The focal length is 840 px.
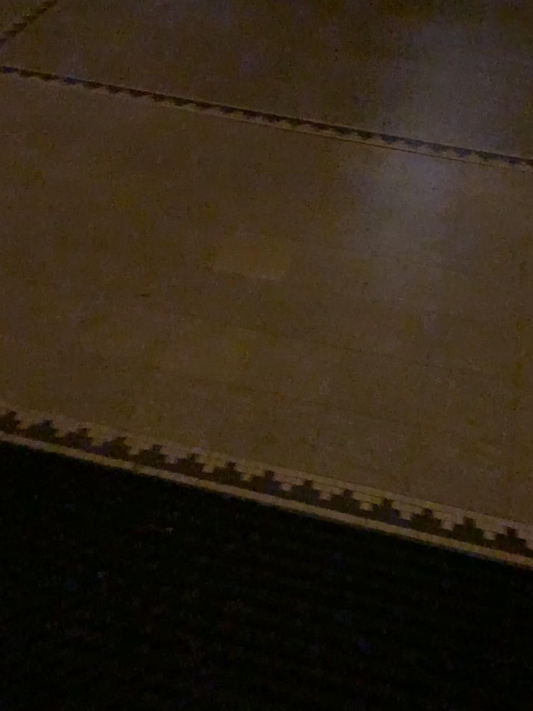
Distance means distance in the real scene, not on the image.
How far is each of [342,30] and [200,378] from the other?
2.13 m

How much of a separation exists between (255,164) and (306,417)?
3.53 feet

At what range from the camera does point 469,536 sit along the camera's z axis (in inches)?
62.3

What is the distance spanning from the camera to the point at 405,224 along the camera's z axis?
7.87 ft

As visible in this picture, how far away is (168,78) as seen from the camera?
9.91ft

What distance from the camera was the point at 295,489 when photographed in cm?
165

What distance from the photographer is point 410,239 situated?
2340 mm

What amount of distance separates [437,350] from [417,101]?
4.40ft

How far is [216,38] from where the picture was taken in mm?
3306

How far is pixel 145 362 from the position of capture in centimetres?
191

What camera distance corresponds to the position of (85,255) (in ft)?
7.22

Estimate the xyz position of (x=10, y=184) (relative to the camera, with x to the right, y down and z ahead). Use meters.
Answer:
(-0.73, -0.49, 2.45)

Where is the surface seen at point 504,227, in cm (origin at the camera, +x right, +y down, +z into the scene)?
(69, -37, 241)

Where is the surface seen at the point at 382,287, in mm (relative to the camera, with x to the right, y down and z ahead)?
(299, -176, 2167)

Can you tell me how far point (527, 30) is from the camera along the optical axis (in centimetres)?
356
